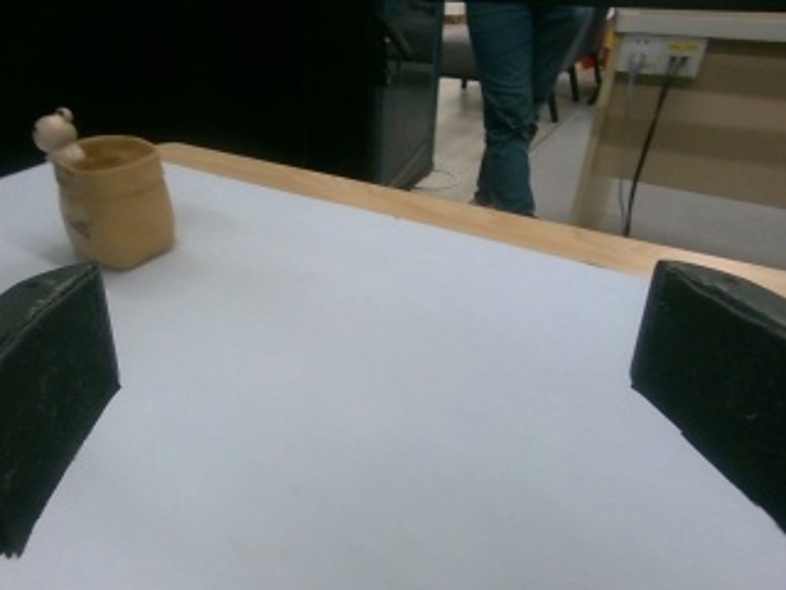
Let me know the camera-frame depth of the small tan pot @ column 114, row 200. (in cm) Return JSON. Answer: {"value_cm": 36.3}
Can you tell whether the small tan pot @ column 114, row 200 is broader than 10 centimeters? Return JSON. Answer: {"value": false}
